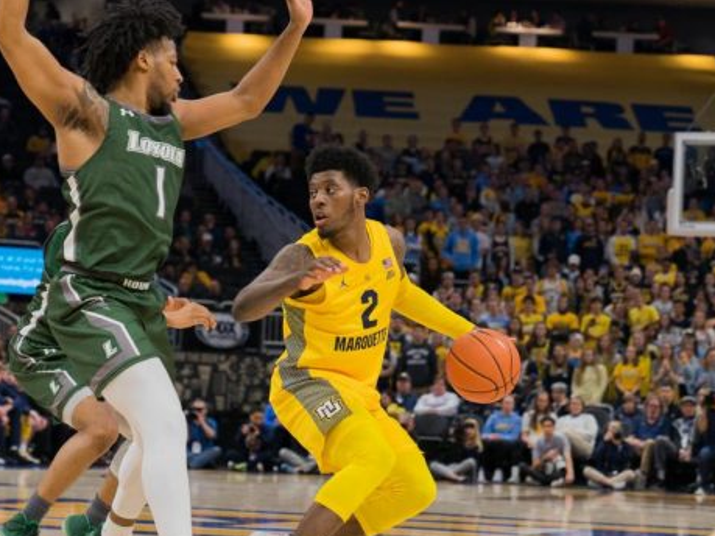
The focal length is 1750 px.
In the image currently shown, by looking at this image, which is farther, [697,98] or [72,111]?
[697,98]

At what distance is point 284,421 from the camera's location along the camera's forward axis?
7230 millimetres

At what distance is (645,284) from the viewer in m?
28.2

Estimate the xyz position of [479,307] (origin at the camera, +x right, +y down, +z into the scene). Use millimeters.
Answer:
(1789, 588, 26039)

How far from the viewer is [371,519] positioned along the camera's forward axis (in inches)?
279

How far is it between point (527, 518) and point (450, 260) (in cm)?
1567

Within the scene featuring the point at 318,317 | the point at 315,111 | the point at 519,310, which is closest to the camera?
the point at 318,317

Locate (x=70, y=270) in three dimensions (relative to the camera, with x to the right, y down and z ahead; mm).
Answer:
(-1007, 8, 6112)

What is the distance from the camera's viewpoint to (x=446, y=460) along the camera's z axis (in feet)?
72.2

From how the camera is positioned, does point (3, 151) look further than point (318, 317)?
Yes

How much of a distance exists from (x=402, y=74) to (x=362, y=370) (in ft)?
105

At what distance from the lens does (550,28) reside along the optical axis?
39.8 meters

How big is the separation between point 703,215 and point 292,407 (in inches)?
609

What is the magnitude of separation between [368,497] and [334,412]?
38 centimetres

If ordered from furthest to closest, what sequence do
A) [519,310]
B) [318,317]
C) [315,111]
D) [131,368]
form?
1. [315,111]
2. [519,310]
3. [318,317]
4. [131,368]

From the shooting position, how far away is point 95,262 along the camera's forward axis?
603 cm

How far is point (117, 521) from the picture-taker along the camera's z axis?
6.69 metres

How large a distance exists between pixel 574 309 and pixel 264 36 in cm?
1343

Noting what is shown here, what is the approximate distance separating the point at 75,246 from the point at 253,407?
19388 mm

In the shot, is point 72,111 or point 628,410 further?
point 628,410

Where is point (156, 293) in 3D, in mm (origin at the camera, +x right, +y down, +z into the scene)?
(-716, 91, 6216)

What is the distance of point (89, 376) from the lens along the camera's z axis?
595 centimetres

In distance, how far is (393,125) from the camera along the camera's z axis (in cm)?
3808
